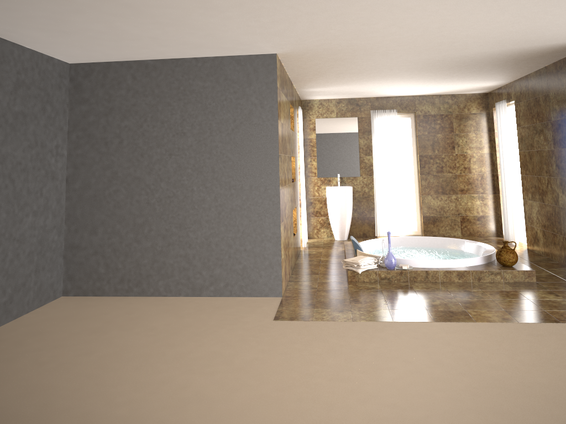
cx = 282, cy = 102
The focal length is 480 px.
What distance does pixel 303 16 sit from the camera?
3.84m

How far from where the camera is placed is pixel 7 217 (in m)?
4.24

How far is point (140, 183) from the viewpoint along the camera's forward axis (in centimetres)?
509

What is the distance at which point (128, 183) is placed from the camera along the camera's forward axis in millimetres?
5101

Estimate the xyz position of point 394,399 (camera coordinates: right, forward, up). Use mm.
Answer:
(627, 2675, -1666)

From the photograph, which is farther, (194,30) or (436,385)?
(194,30)

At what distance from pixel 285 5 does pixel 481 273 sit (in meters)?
3.72

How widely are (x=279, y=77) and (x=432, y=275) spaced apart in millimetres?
2750

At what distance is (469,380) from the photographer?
289cm

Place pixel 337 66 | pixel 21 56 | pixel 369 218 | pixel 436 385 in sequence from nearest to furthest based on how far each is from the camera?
pixel 436 385 < pixel 21 56 < pixel 337 66 < pixel 369 218

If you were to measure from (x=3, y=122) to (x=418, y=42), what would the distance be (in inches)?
156

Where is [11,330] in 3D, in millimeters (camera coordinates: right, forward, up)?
(-2266, 3993, -1910)

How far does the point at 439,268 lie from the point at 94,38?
4360 mm

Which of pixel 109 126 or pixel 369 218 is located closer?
pixel 109 126

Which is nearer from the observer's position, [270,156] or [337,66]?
[270,156]

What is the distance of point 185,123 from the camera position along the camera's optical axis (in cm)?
511

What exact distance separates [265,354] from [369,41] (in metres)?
2.89

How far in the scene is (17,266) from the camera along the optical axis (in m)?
4.35

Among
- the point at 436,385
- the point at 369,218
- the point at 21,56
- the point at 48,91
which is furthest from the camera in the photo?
the point at 369,218

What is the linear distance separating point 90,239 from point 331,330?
276 centimetres

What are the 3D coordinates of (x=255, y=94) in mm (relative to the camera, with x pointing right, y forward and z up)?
(-291, 5073, 86)

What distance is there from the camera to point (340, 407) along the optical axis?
103 inches

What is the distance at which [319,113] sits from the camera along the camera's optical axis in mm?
8808
